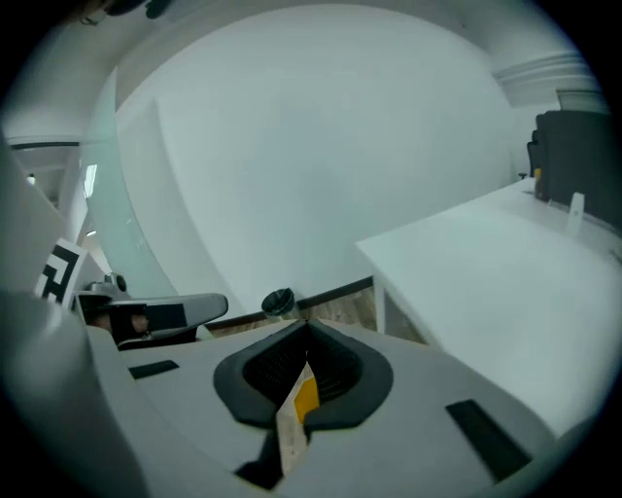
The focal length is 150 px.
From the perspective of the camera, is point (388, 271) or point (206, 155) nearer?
point (388, 271)

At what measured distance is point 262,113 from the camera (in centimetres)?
70.7

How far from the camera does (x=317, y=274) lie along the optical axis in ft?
3.70

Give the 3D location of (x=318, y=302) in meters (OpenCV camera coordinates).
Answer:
(0.075, 0.481, 1.213)

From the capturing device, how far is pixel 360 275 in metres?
1.17

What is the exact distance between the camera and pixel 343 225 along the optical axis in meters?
1.01

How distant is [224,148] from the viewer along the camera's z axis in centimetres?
76.3

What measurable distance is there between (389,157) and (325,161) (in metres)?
0.47

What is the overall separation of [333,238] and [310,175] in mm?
458

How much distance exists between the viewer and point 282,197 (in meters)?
0.91

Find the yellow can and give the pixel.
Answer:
(304, 397)

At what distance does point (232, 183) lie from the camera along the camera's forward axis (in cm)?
84.8

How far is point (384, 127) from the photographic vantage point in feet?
2.57

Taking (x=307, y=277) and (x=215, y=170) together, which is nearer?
(x=215, y=170)

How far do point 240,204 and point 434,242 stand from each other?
1004 mm

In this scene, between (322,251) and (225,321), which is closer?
(322,251)

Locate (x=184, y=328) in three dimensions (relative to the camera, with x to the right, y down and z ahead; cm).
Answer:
(-10.6, 6.9, 9.1)

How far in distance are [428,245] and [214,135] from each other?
47.85 inches
